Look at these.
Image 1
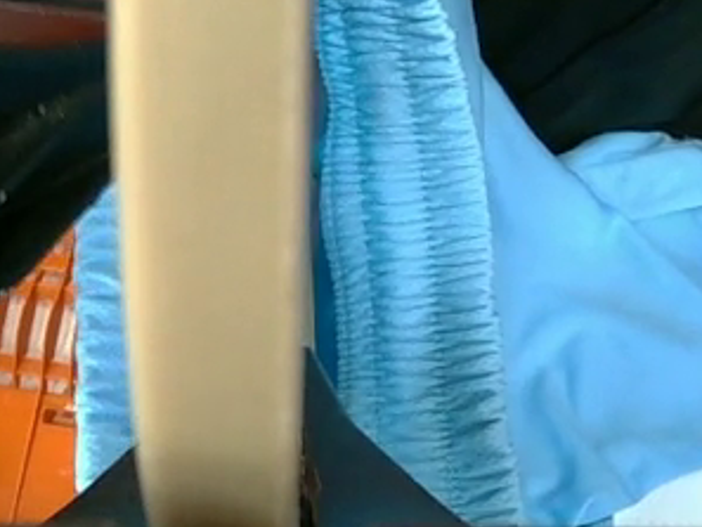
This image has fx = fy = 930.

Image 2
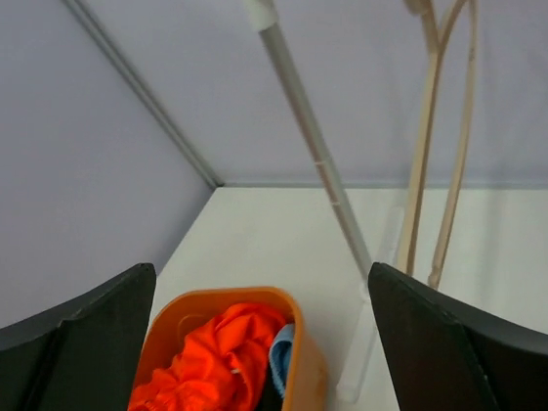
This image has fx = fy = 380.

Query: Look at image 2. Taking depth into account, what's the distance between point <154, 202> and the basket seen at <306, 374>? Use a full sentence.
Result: A string stretched from point <154, 202> to the basket seen at <306, 374> would measure 26 inches.
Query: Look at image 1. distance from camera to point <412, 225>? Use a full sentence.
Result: The distance between the lens and point <412, 225> is 8 inches.
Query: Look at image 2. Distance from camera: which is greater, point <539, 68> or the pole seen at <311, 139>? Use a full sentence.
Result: Of point <539, 68> and the pole seen at <311, 139>, the one with the larger depth is point <539, 68>.
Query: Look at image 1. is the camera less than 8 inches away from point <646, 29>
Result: No.
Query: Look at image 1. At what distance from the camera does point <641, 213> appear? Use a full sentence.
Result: In camera coordinates, point <641, 213> has a depth of 20 inches.
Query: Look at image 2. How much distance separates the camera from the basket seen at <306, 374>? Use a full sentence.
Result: Relative to the camera, the basket seen at <306, 374> sits at a depth of 19 inches.
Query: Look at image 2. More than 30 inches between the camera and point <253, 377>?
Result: No.
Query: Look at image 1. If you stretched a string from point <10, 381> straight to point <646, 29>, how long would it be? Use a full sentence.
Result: The 3D distance between point <10, 381> and point <646, 29> comes to 14 inches.
